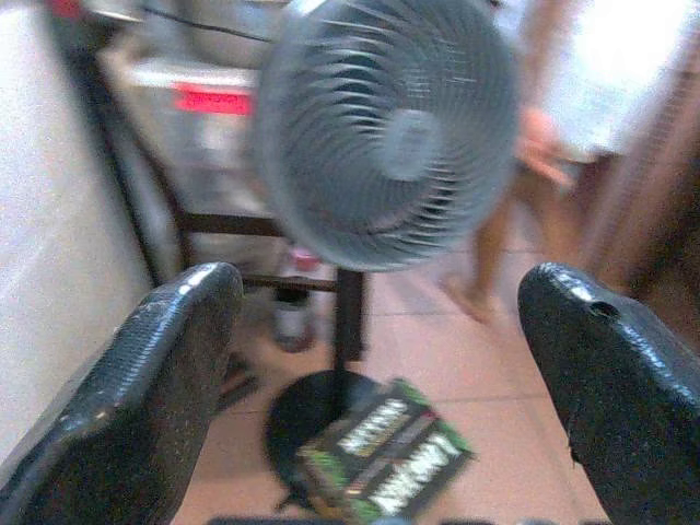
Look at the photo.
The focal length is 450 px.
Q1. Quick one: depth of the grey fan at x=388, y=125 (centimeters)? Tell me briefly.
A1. Approximately 35.2 cm.

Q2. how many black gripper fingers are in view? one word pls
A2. Two

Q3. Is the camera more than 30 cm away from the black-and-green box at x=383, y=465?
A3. yes

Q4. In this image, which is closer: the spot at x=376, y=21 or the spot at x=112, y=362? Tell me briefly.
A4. The nearer one is the spot at x=112, y=362.

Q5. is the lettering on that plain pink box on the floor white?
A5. The box on the floor isn't plain pink, it's mostly black and green with light lettering.

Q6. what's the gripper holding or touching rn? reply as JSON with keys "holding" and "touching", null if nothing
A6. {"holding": null, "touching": null}

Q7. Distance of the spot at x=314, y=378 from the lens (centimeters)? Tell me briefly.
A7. It's about 92.3 cm away.

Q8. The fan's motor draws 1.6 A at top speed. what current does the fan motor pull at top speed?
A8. The fan motor draws 1.6 A at top speed.

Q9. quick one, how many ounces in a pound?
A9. 16 ounces

